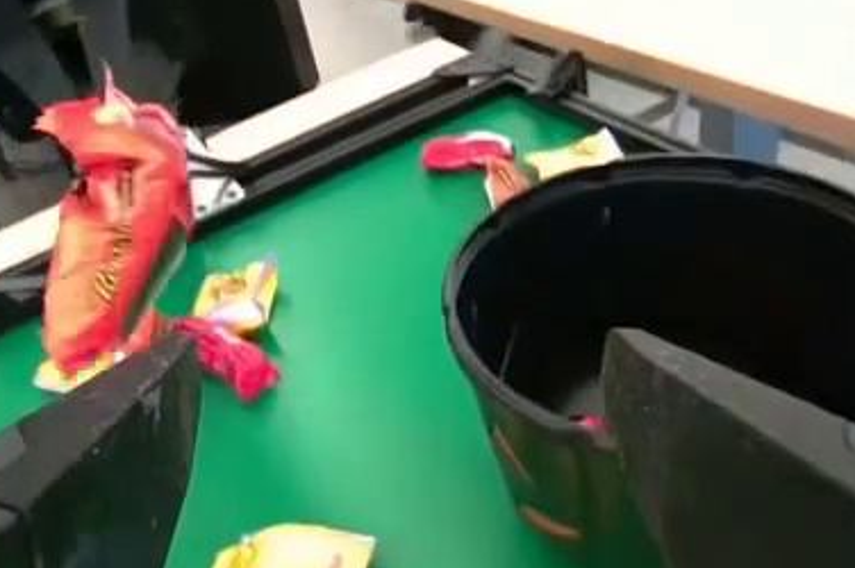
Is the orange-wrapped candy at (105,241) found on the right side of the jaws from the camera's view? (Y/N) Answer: N
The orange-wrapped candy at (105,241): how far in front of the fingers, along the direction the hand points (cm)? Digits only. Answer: 6.8
